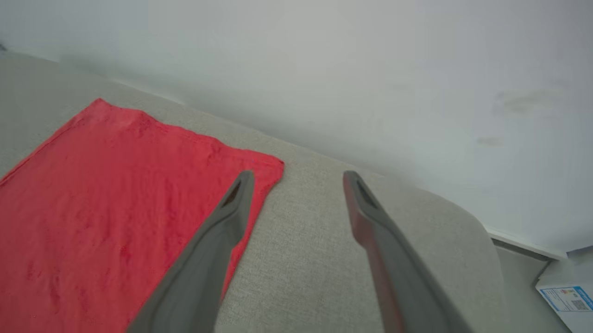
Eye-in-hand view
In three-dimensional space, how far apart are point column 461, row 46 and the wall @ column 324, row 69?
0.216 m.
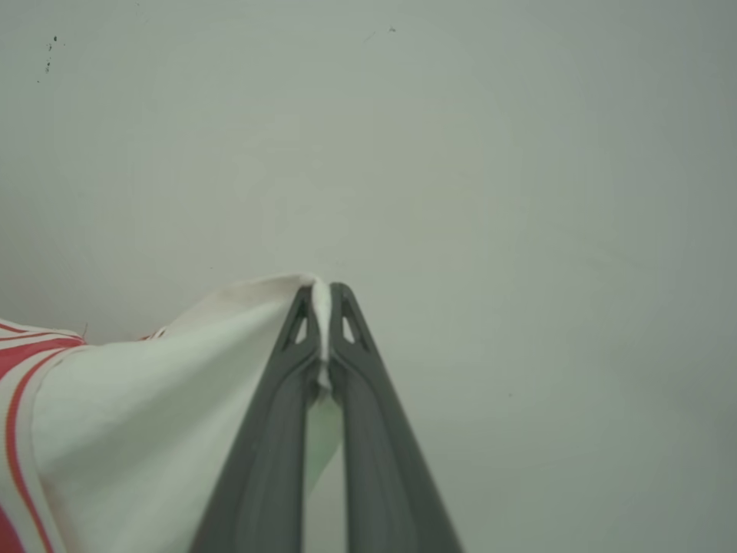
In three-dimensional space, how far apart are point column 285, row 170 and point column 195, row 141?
0.109 m.
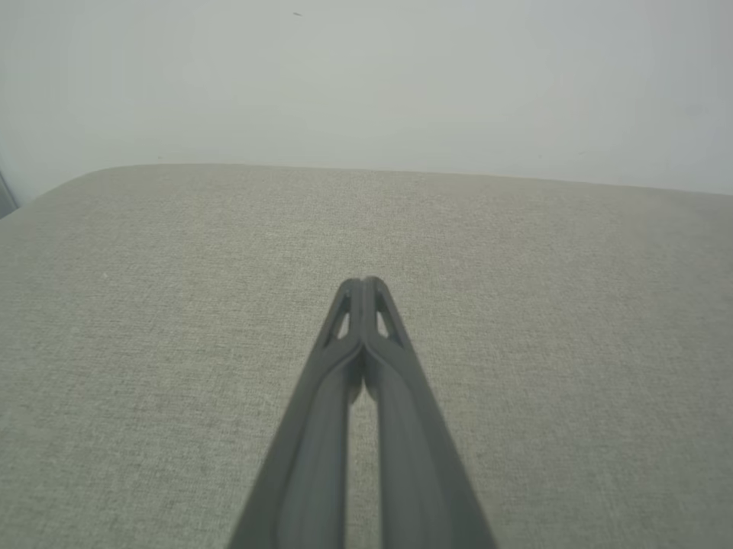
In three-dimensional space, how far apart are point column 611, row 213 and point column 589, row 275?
0.134 m.
